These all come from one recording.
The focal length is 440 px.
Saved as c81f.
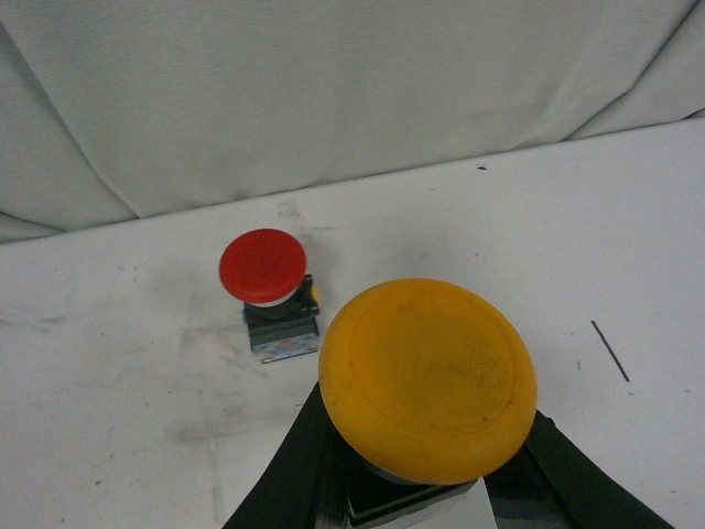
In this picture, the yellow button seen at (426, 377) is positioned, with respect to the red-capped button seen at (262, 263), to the right.
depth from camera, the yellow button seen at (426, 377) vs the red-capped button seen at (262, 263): closer
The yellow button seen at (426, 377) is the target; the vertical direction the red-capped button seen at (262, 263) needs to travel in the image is down.
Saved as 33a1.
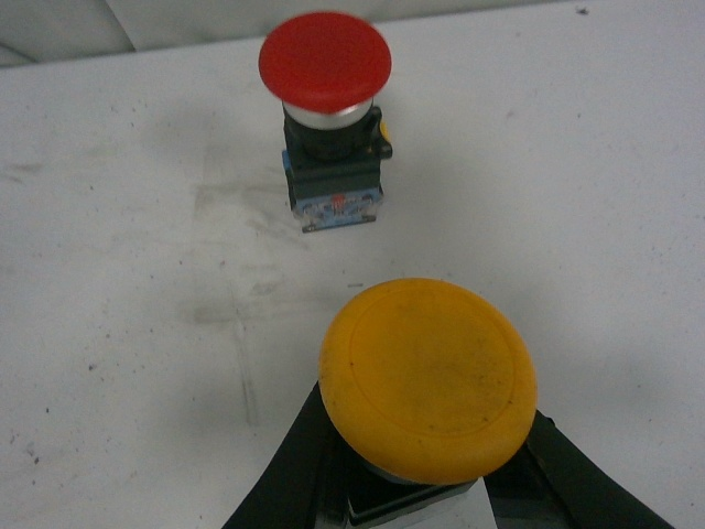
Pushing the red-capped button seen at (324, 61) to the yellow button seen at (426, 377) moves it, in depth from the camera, closer
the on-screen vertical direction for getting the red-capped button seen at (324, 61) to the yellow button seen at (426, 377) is down
